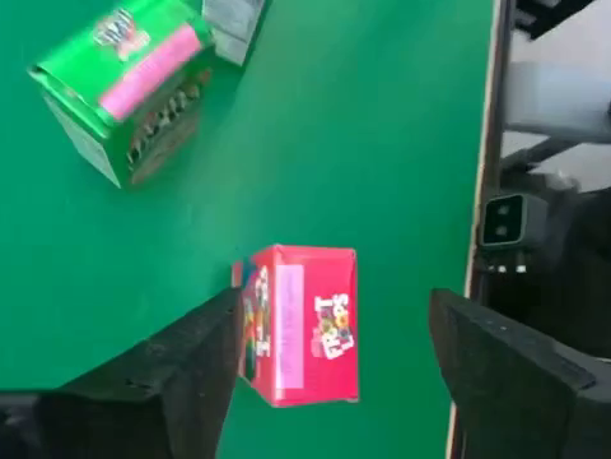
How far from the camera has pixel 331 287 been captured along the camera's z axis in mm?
193

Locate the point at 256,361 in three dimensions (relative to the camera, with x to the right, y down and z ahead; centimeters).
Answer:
(-2.5, 6.7, 20.9)

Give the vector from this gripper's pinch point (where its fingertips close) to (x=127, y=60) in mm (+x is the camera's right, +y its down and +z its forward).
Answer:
(-84, -92, 65)

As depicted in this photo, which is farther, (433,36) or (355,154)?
(433,36)

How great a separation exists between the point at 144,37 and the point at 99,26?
0.062 ft

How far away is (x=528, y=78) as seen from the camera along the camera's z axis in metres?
0.542

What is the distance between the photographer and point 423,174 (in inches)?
14.68

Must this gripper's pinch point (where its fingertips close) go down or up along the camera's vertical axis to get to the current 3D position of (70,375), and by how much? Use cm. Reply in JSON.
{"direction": "down", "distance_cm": 7.2}

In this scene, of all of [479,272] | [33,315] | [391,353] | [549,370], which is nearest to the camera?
[549,370]

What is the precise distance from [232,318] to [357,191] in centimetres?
26.7

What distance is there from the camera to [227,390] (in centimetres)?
9.0

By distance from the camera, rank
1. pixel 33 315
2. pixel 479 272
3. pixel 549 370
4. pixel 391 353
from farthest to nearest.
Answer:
1. pixel 479 272
2. pixel 391 353
3. pixel 33 315
4. pixel 549 370

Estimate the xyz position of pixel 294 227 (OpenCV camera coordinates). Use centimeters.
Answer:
(-0.9, -0.1, 32.3)

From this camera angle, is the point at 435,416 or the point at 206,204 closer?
the point at 206,204

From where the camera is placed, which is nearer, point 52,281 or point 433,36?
point 52,281

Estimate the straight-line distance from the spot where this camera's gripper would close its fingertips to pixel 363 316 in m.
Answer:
0.233

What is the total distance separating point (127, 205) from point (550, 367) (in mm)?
274

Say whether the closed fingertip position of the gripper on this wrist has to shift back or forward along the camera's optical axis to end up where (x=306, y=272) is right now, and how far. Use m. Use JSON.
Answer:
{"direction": "forward", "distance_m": 0.080}

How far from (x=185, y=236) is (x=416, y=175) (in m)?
0.207

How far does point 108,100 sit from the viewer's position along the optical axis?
0.170 meters

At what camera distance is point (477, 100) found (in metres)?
0.409

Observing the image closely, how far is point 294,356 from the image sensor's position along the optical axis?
18.4 centimetres

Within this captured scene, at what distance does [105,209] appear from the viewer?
0.278 meters

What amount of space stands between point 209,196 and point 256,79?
10.4 cm

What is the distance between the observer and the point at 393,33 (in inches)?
15.17

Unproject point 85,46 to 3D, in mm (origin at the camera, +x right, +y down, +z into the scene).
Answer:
(-92, -77, 171)

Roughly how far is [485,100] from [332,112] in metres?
0.171
